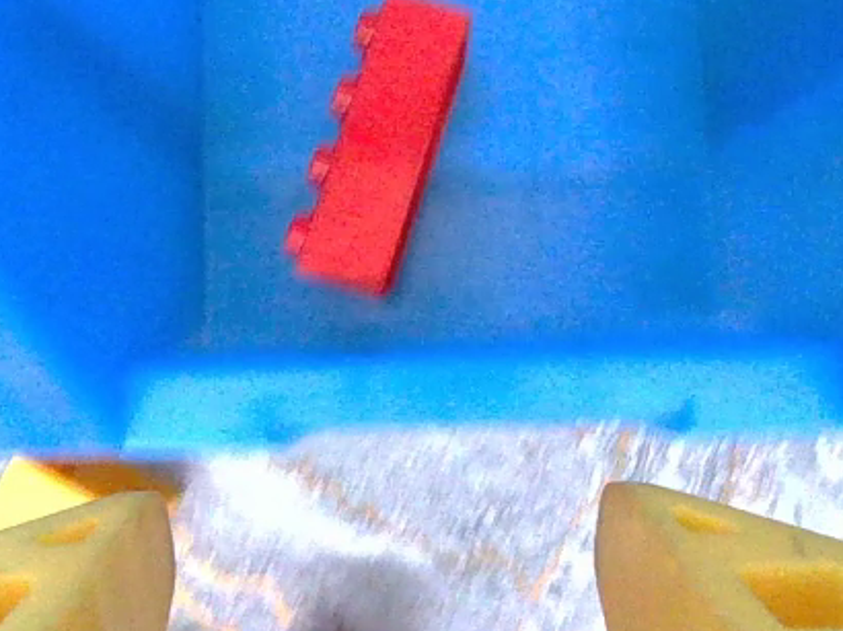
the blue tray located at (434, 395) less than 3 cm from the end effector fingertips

no

